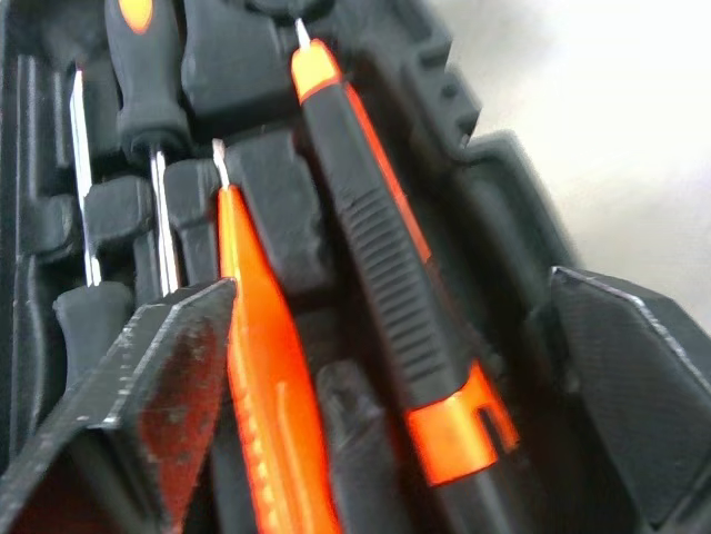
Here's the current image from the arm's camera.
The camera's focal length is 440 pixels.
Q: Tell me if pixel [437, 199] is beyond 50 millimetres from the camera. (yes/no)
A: Yes.
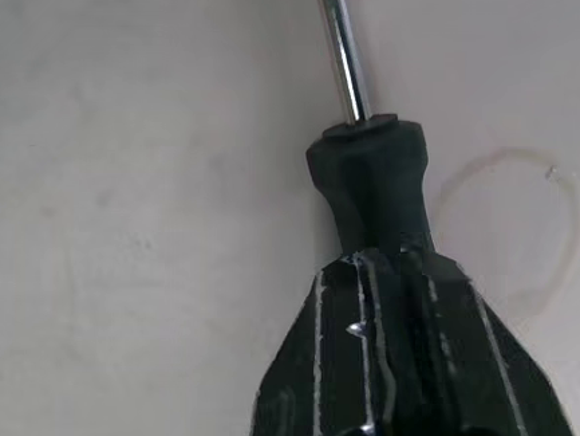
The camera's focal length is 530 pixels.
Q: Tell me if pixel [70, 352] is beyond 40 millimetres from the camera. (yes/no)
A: Yes.
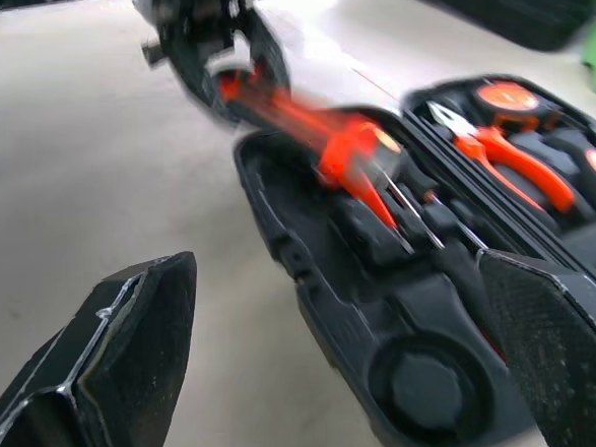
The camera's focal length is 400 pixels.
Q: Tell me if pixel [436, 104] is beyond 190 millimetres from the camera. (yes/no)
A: Yes.
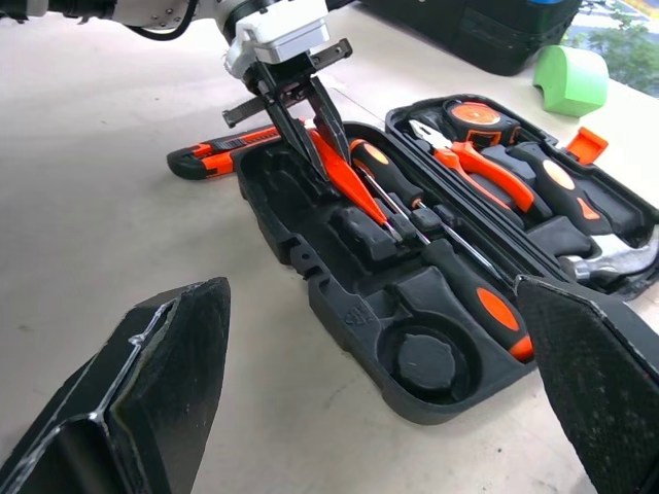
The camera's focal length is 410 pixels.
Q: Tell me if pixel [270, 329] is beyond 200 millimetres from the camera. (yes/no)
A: Yes.
